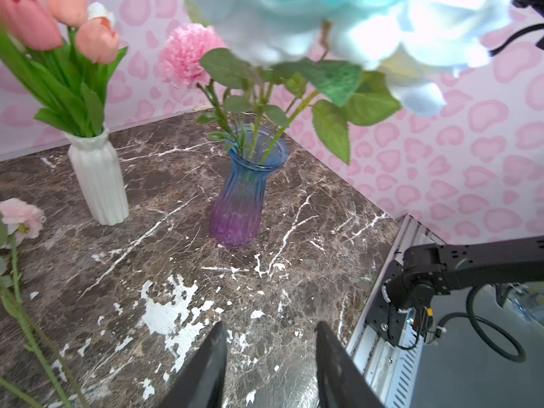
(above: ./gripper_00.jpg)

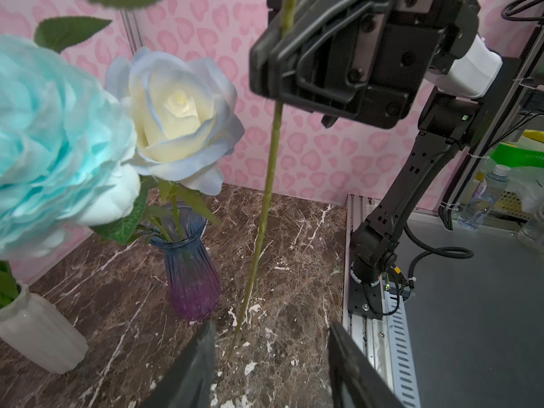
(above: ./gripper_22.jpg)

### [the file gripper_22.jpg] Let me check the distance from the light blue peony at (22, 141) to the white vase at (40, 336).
Somewhere around 43.8 cm.

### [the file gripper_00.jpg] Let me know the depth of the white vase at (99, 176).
It's 34.9 cm away.

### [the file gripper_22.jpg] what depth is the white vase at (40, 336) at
Roughly 34.3 cm from the viewpoint.

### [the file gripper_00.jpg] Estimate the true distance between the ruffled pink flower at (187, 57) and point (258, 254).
Just about 37.3 cm.

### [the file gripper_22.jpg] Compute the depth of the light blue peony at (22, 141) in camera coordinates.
Maybe 6.9 cm.

